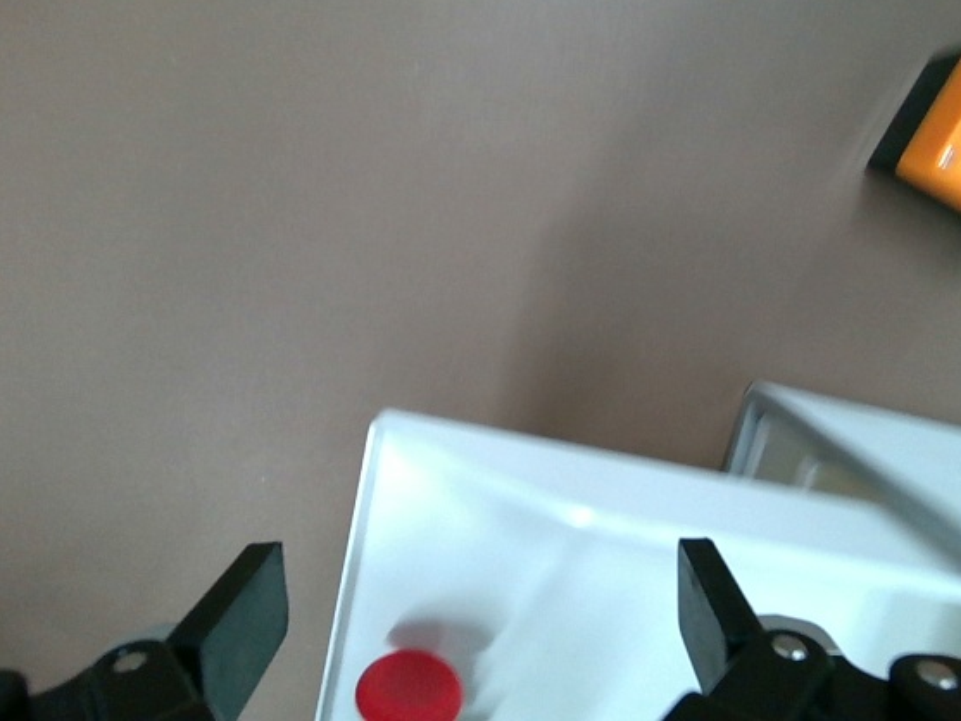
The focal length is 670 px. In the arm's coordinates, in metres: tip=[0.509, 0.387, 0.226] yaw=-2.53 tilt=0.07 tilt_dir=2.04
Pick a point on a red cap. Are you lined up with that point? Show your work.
Red cap: pixel (406, 689)
Where the gripper would land: (492, 455)
Gap right in the image: about -0.032 m
Gap up in the image: about -0.090 m
Image right, in the arm's axes = (cos(yaw), sin(yaw)) = (cos(-2.53), sin(-2.53)) = (-0.819, -0.574)
Image up, in the arm's axes = (-sin(yaw), cos(yaw)) = (0.574, -0.819)
Move = gap right * image right + gap up * image up = -0.032 * (-0.819, -0.574) + (-0.090) * (0.574, -0.819) = (-0.025, 0.092) m
Target = tip + move = (0.509, 0.387) + (-0.025, 0.092) = (0.484, 0.479) m
Distance to move = sqrt((-0.025)^2 + 0.092^2) = 0.095 m
Lined up (within 0.02 m)? 0.095 >= 0.02, so no
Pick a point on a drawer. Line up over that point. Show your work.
Drawer: pixel (558, 568)
Where the gripper would land: (492, 455)
Gap right in the image: about 0.023 m
Gap up in the image: about -0.052 m
Image right, in the arm's axes = (cos(yaw), sin(yaw)) = (cos(-2.53), sin(-2.53)) = (-0.819, -0.574)
Image up, in the arm's axes = (-sin(yaw), cos(yaw)) = (0.574, -0.819)
Move = gap right * image right + gap up * image up = 0.023 * (-0.819, -0.574) + (-0.052) * (0.574, -0.819) = (-0.049, 0.029) m
Target = tip + move = (0.509, 0.387) + (-0.049, 0.029) = (0.460, 0.416) m
Distance to move = sqrt((-0.049)^2 + 0.029^2) = 0.057 m
Lined up to begin with (within 0.02 m)? 0.057 >= 0.02, so no
